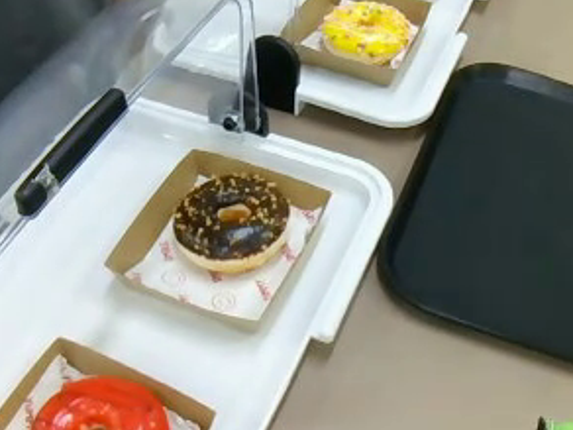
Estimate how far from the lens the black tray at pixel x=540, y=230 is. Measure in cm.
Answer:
60.0 centimeters
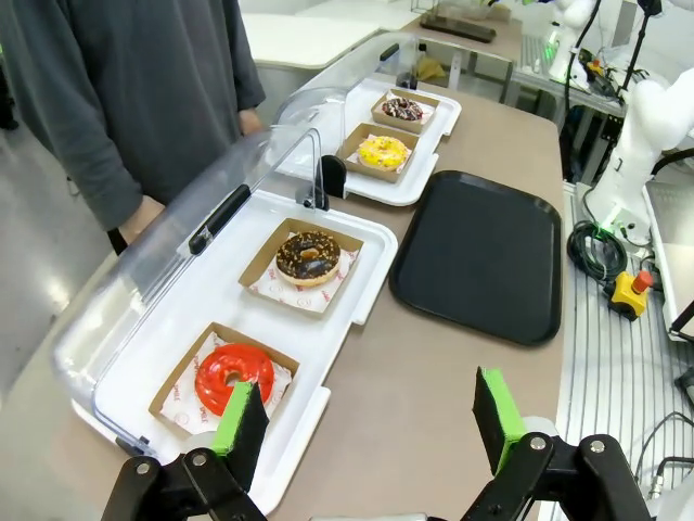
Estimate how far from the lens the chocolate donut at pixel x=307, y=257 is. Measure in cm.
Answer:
55.5 centimeters
